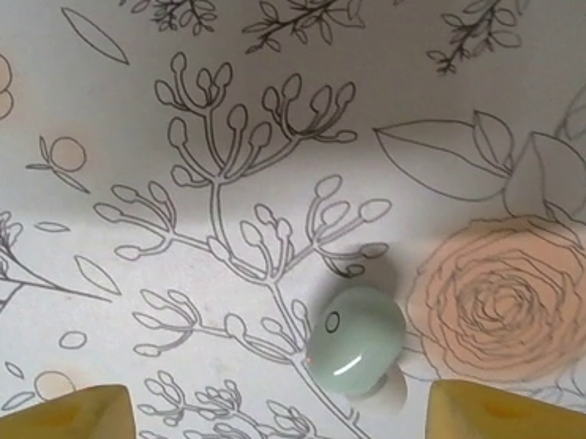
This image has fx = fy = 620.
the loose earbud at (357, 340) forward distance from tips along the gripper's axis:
1.8cm
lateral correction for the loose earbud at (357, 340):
right by 1.4cm
